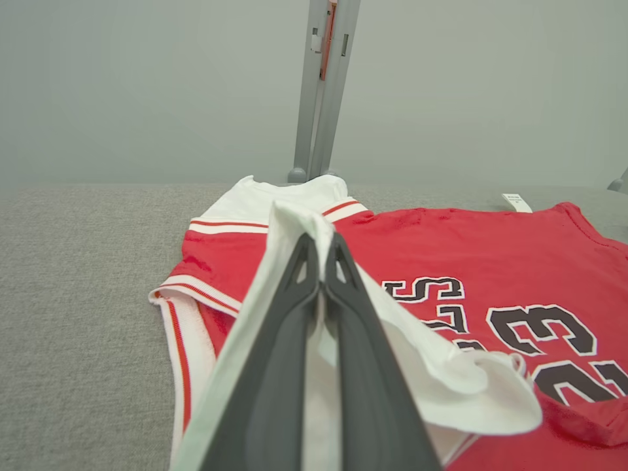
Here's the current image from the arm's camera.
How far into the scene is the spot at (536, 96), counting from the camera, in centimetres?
69.7 centimetres

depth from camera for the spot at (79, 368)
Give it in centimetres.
16.5 centimetres

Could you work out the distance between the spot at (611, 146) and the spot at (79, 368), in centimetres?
121.0 centimetres

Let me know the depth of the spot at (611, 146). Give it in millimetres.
848 millimetres

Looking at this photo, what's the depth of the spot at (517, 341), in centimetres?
21.5 centimetres

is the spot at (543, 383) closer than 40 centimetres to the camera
Yes

